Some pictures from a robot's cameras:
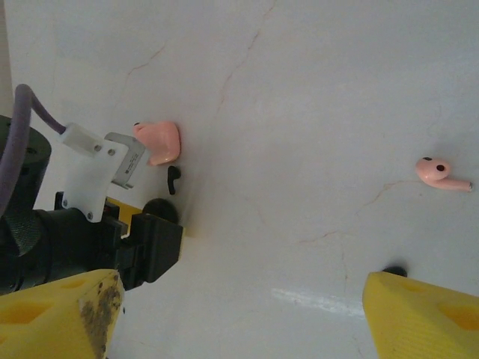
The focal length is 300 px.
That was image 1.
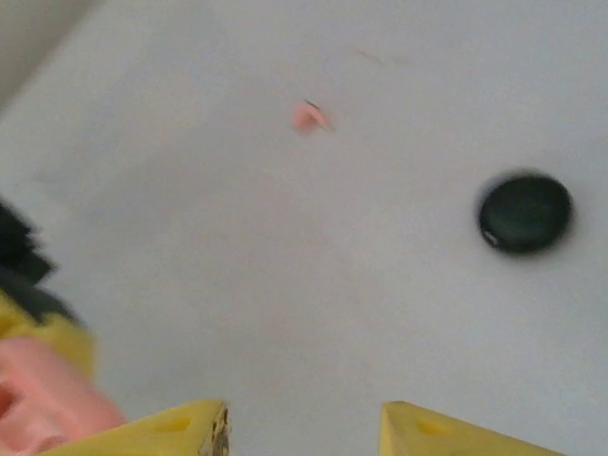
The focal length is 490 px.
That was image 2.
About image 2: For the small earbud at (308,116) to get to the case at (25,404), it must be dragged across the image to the left.
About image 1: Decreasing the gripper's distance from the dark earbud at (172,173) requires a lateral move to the left.
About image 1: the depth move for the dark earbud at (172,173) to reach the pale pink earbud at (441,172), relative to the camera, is closer
